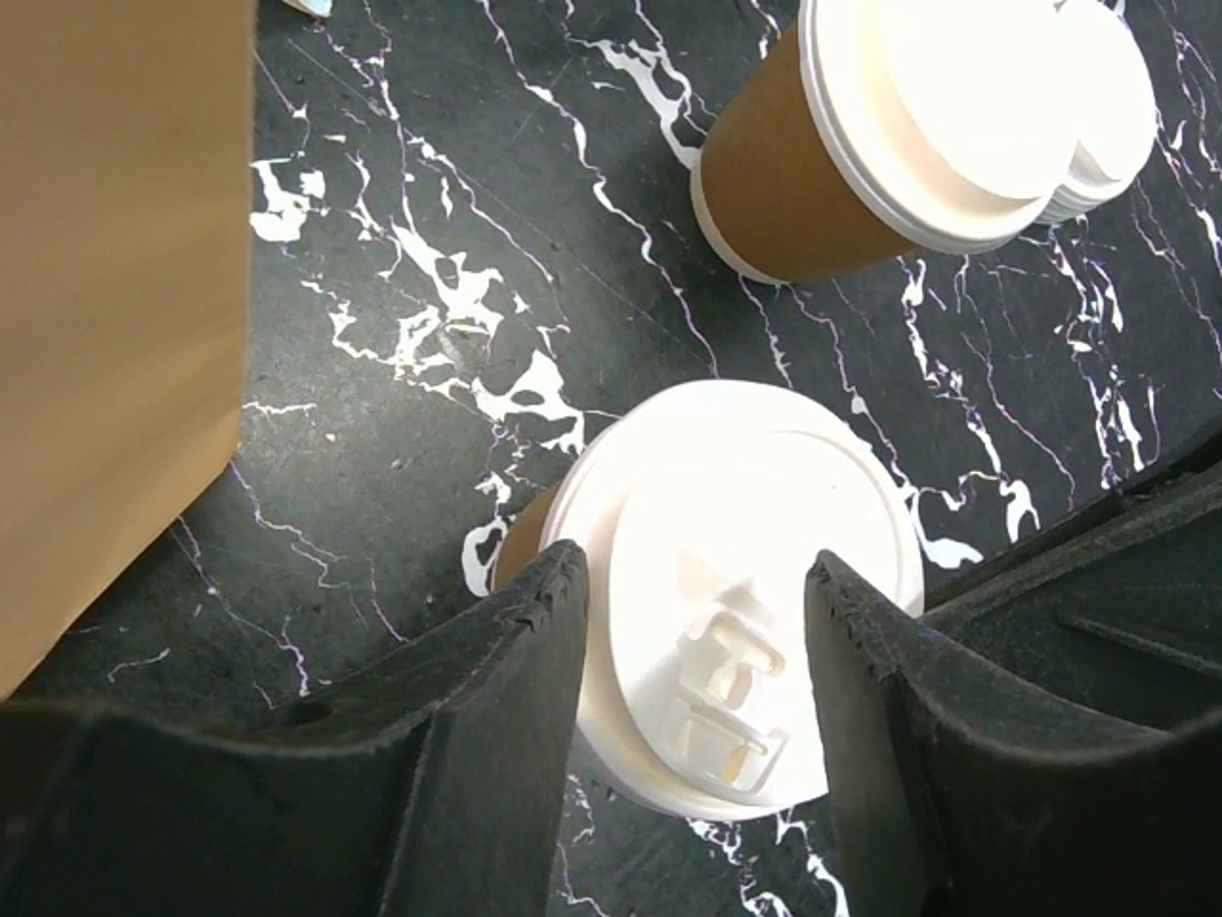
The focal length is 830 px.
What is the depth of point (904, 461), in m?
0.32
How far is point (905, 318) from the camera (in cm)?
32.7
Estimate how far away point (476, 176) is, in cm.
24.7
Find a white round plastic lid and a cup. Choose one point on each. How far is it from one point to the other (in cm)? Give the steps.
White round plastic lid: at (972, 48), depth ≈ 20.4 cm
Cup: at (886, 151), depth ≈ 20.0 cm
Gap in the image plane ≈ 3.6 cm
Depth gap = 20.4 − 20.0 = 0.4 cm
Straight-line distance = √(gap in the image plane² + depth gap²) = √(3.6² + 0.4²) = 3.6 cm
